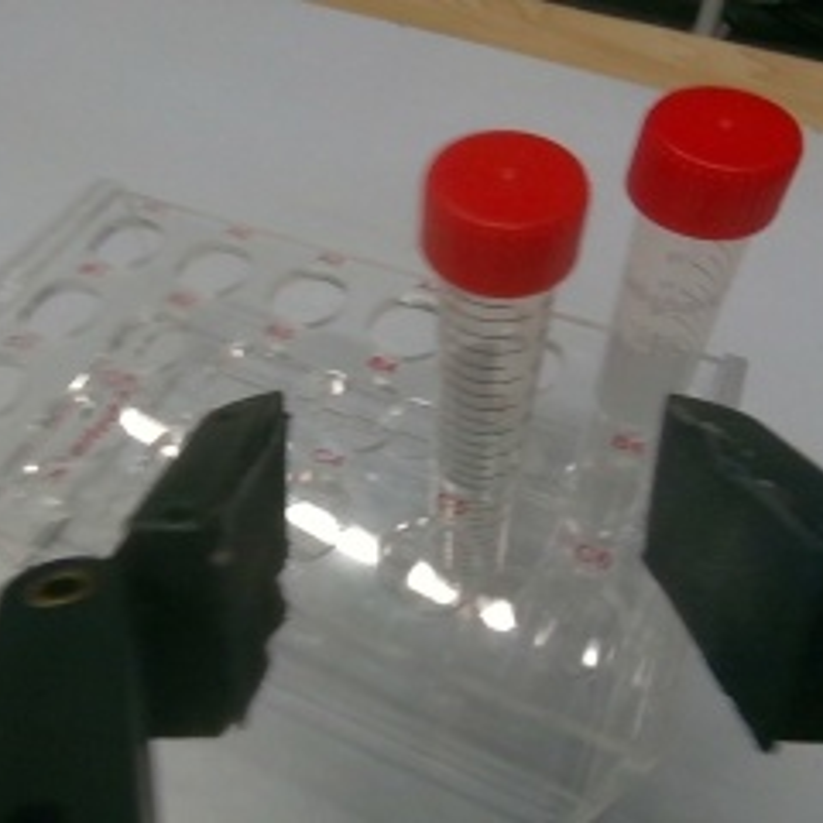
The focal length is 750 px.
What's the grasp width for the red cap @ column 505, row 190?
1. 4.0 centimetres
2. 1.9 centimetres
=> 2
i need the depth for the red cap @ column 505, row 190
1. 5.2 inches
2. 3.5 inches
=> 2
